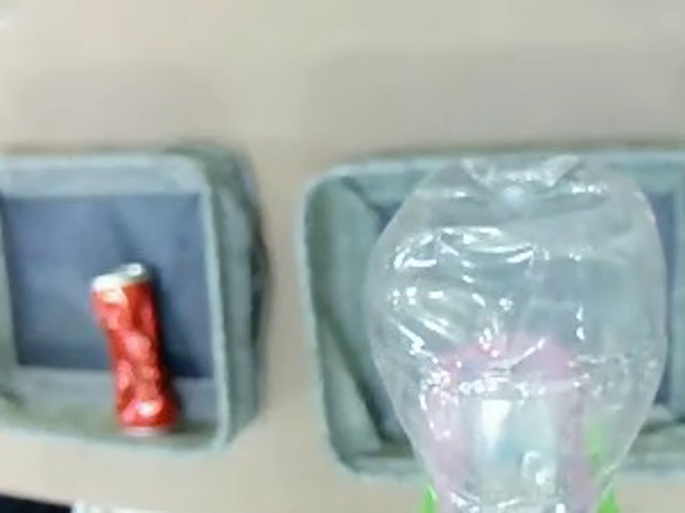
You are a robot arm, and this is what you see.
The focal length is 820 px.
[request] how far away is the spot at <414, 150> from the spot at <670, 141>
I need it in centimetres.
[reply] 18.2 centimetres
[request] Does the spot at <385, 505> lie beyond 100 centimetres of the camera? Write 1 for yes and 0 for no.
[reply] 0
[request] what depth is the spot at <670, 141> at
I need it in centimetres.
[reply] 54.2 centimetres
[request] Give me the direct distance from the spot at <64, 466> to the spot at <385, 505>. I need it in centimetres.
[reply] 31.2 centimetres
